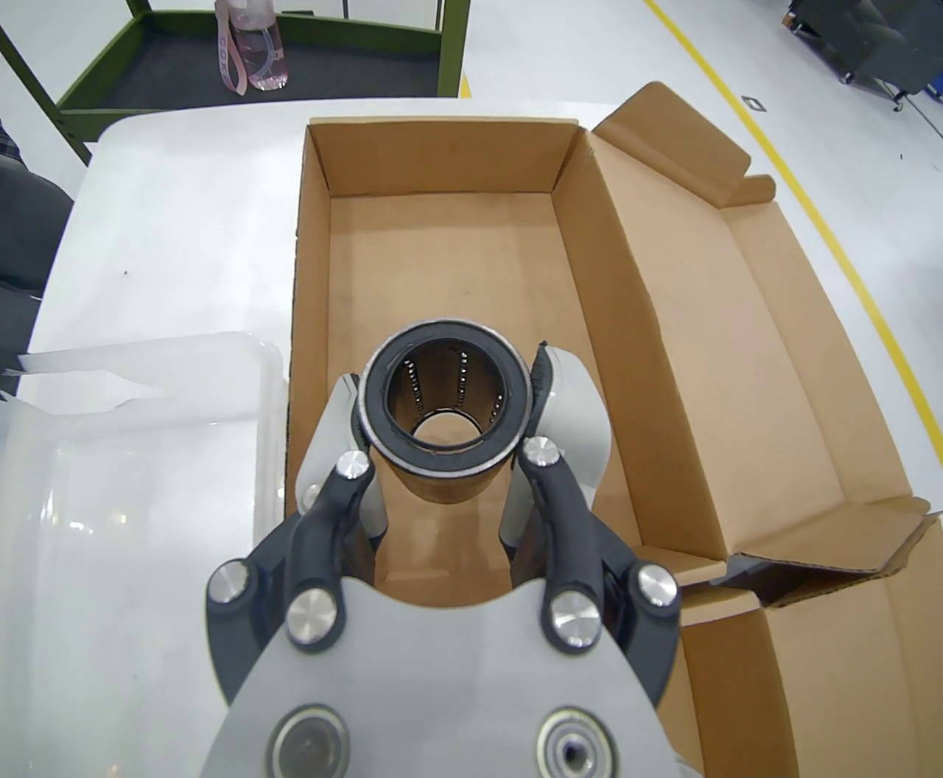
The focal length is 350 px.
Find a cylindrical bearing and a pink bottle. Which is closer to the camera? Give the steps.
Cylindrical bearing: pixel (440, 454), depth ≈ 10.0 cm
Pink bottle: pixel (251, 45), depth ≈ 57.9 cm
Compare the depths: 10.0 < 57.9
Closer: cylindrical bearing
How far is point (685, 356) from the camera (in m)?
0.210
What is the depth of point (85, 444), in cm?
22.1
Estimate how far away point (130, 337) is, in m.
0.252
